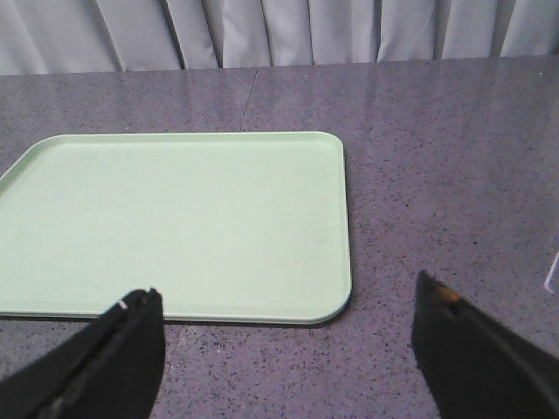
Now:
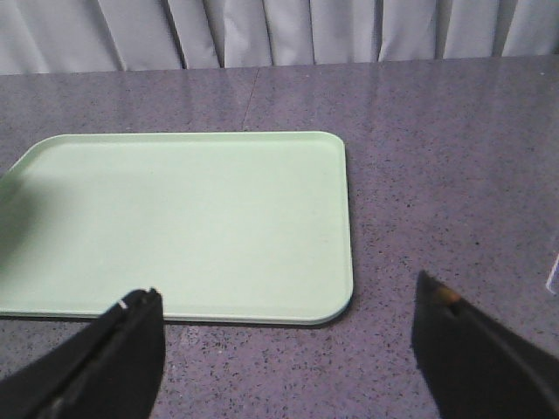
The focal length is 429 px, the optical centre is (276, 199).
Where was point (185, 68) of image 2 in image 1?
[184, 68]
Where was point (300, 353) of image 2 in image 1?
[299, 353]
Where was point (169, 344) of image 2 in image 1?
[167, 344]
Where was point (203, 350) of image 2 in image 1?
[202, 350]
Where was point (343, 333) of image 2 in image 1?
[341, 332]
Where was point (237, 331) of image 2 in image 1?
[235, 330]
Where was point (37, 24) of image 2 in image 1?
[36, 25]
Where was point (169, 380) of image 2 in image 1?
[168, 379]
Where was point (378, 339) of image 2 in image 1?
[376, 338]
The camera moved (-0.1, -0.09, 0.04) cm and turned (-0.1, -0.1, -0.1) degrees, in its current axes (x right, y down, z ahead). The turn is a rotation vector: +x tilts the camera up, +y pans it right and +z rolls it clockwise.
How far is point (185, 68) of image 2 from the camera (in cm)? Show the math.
Match in image 1: (184, 68)
Lens distortion: small
Corrected for the turn = (184, 68) rotated by (0.1, 0.1, 0.1) degrees = (185, 67)
Shift in y = 67 - 68 = -1 px, too small to triangulate
Depth ≈ 73.5 cm
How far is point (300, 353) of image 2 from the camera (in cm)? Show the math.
Match in image 1: (299, 353)
Lens distortion: small
Corrected for the turn = (299, 353) rotated by (0.1, 0.1, 0.1) degrees = (299, 352)
Shift in x = 299 - 300 = -1 px, too small to triangulate
Depth ≈ 30.2 cm
